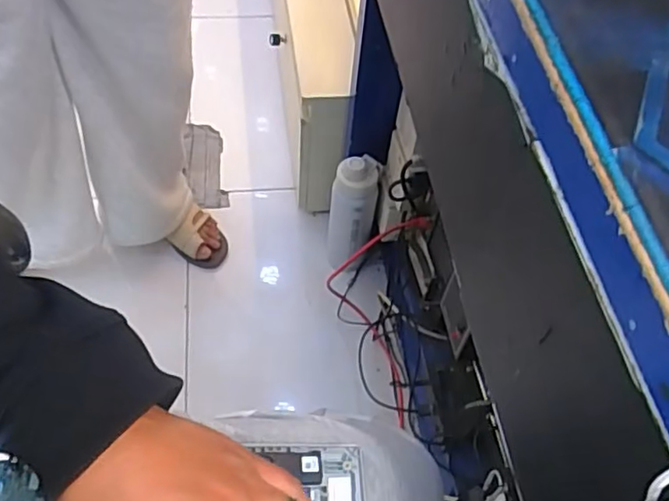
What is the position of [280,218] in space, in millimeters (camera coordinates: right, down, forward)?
(-116, -67, 1315)

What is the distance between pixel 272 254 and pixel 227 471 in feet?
3.316

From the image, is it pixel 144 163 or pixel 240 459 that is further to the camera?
pixel 144 163

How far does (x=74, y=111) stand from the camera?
3.030 ft

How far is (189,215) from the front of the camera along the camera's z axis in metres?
1.228

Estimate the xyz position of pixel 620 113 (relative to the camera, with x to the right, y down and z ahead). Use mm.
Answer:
(150, -72, 326)

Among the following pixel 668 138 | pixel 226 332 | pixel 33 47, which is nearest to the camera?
pixel 668 138

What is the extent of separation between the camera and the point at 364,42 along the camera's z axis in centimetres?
93.7

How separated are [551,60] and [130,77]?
688 mm

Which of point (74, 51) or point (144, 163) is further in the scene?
point (144, 163)

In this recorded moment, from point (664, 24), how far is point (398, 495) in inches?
13.06

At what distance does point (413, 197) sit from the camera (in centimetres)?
98.1

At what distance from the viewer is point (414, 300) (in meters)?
1.036

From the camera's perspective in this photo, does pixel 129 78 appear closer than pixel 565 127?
No

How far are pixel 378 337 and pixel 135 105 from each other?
0.568 metres

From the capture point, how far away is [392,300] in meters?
1.050

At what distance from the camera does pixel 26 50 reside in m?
0.750

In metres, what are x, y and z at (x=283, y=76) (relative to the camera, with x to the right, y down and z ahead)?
(-0.117, -0.393, 1.399)

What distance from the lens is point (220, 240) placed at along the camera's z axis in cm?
123.2

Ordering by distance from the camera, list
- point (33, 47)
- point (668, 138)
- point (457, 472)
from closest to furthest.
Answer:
point (668, 138), point (33, 47), point (457, 472)

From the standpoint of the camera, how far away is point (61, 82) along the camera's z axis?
0.871 meters

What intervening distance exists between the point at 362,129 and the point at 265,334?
479 mm

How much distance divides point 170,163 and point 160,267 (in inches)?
9.13
